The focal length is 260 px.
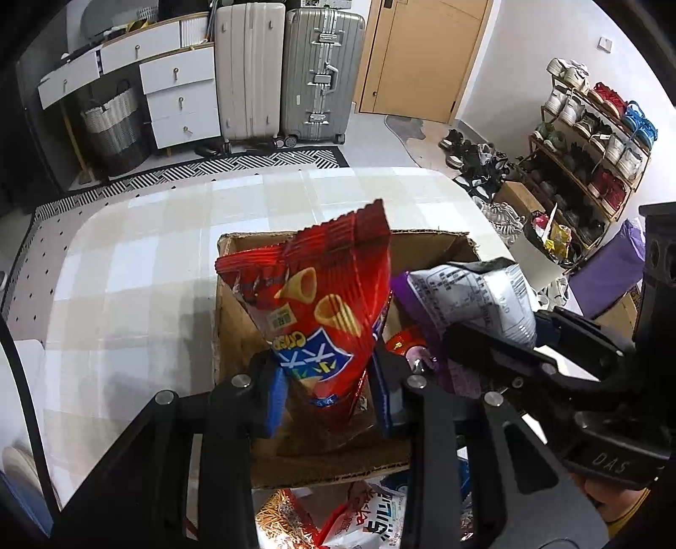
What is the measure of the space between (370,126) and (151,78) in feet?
5.271

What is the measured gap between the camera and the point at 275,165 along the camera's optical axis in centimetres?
132.1

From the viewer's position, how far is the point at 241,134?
1347 millimetres

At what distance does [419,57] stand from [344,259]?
8.174ft

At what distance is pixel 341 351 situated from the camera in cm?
8.5

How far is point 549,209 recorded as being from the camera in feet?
4.025

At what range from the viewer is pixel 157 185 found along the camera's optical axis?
1.138 meters

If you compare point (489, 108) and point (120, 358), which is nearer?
point (120, 358)

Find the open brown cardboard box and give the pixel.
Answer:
(237, 313)

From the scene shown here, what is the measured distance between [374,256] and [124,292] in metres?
0.334

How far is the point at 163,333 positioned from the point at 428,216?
16.76 inches

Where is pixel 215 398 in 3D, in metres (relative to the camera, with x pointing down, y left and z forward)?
(0.041, 0.036, 0.067)

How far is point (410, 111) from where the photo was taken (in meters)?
2.104

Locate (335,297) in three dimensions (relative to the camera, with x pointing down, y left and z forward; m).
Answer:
(0.010, -0.001, 0.081)

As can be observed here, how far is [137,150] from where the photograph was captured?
1.148m

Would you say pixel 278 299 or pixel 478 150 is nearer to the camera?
pixel 278 299

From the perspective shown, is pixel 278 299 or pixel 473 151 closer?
pixel 278 299

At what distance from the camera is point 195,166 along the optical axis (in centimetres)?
125.4

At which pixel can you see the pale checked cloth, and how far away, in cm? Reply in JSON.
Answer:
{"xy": [140, 254], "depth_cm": 29.2}
